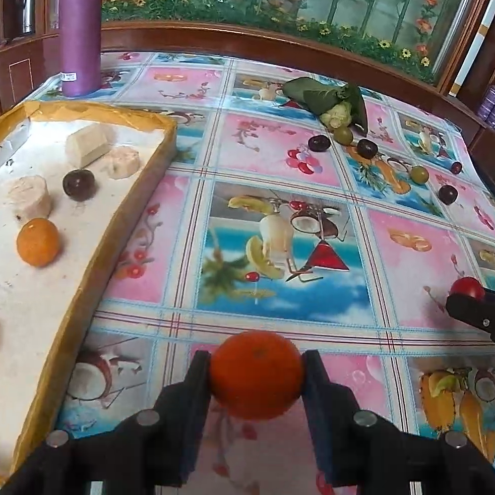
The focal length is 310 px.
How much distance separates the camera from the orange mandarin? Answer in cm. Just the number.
9.8
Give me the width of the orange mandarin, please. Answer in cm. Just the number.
3.2
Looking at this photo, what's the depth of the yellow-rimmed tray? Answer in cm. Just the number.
17.1
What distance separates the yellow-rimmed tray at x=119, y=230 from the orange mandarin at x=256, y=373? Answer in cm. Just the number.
12.5
